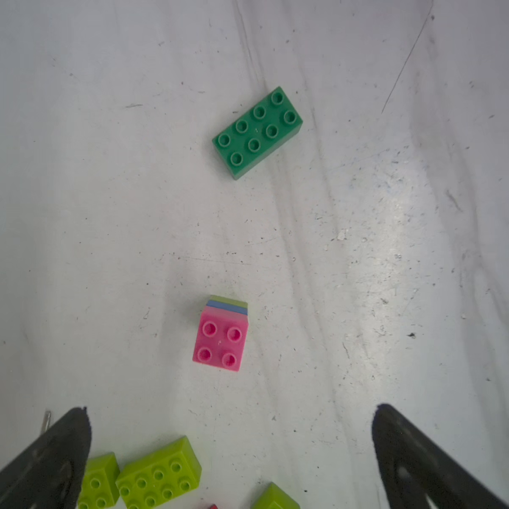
The gripper is lined up with the lime brick near (x=166, y=474) once it moves 4.7 cm to the left and 16.0 cm down.
The gap from the gripper tips to the pink brick near (x=222, y=325) is around 8.4 cm.
The forward offset of the lime brick near (x=166, y=474) from the gripper's fingertips along the gripper's axis is 6.7 cm.
